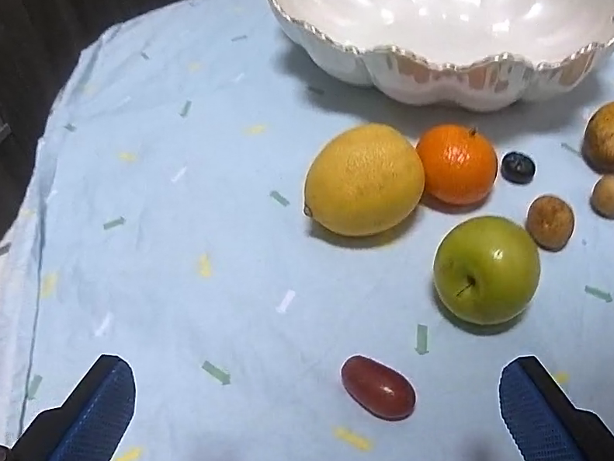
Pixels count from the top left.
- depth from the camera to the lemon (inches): 8.8
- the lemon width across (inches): 2.1
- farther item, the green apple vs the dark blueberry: dark blueberry
